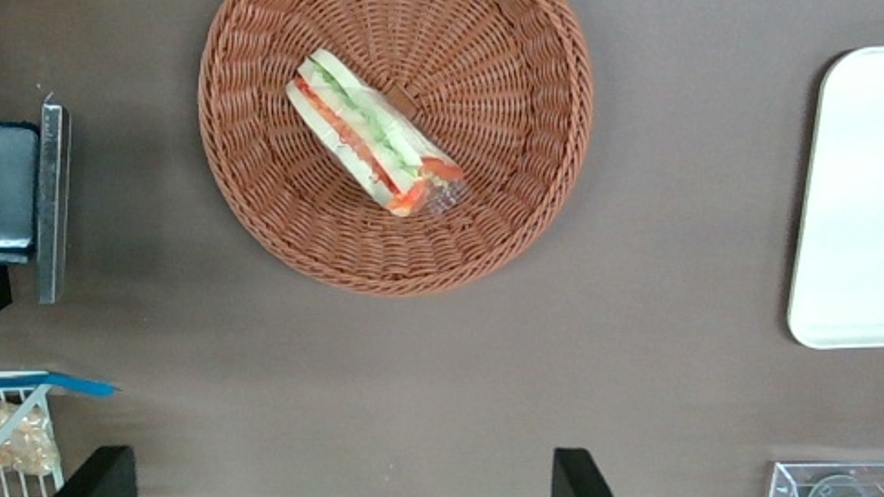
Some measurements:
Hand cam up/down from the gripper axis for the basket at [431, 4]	up
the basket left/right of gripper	right
